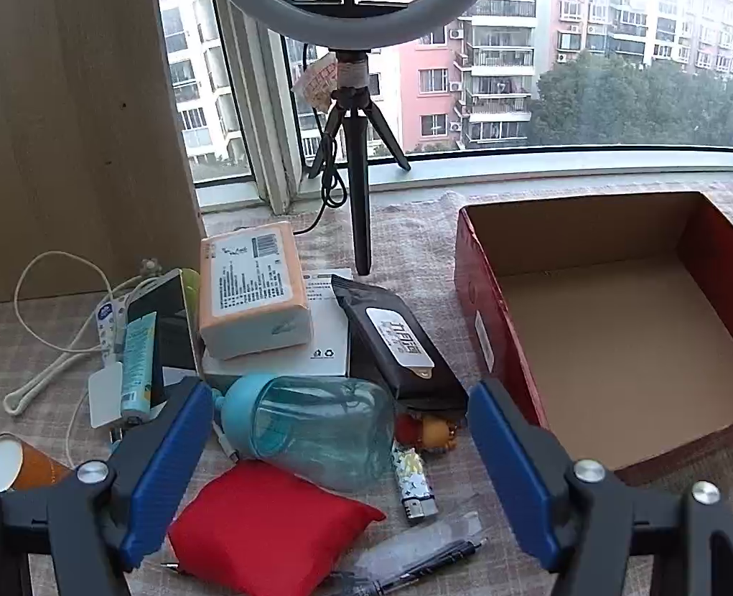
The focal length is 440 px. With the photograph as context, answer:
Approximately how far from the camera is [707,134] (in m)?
0.57

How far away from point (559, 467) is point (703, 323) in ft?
1.36

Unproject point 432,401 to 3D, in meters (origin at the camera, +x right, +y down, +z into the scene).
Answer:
(0.048, 0.074, 0.310)

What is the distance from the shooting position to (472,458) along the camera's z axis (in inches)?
12.05

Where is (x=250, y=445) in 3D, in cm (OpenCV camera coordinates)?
(-7.8, 10.2, 28.4)

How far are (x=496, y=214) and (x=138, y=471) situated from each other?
36.6 cm

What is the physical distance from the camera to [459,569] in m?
0.24

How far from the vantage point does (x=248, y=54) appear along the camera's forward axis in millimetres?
392

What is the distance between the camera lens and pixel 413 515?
0.890ft

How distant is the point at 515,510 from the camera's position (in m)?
0.08

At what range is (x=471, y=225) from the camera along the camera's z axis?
35.2 centimetres

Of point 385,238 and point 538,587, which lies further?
point 385,238

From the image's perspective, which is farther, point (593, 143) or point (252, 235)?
point (593, 143)

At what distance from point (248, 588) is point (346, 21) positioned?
40.3 cm

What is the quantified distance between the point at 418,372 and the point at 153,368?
0.21 metres

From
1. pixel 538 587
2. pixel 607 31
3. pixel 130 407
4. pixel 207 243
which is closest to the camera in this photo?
pixel 538 587

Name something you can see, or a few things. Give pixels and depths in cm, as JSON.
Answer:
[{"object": "blue bottle", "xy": [319, 431], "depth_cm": 28.1}]

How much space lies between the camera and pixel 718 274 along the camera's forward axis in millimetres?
360
